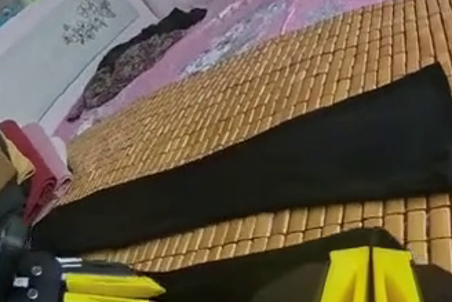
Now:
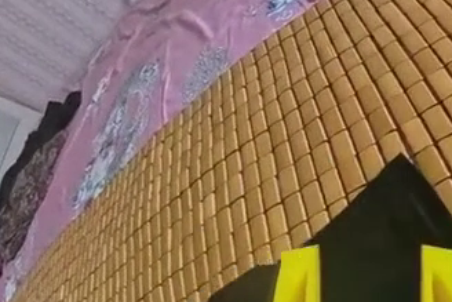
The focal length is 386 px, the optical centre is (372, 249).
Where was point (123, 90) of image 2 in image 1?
[249, 13]
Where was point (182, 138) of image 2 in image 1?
[293, 43]
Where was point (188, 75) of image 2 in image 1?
[309, 13]
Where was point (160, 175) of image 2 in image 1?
[268, 59]
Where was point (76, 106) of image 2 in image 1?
[200, 17]
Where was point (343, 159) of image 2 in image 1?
[397, 63]
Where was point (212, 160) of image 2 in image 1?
[312, 54]
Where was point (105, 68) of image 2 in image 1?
out of view
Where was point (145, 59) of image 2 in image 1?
out of view
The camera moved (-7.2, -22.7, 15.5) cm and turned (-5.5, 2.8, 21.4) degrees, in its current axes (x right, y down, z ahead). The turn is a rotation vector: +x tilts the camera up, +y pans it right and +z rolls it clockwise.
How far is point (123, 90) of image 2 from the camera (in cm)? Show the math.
Same point in image 1: (249, 13)
Lens distortion: too large to triangulate
Depth ≈ 75.8 cm
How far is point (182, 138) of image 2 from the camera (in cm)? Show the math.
Same point in image 1: (293, 43)
Lens distortion: too large to triangulate
Depth ≈ 50.5 cm
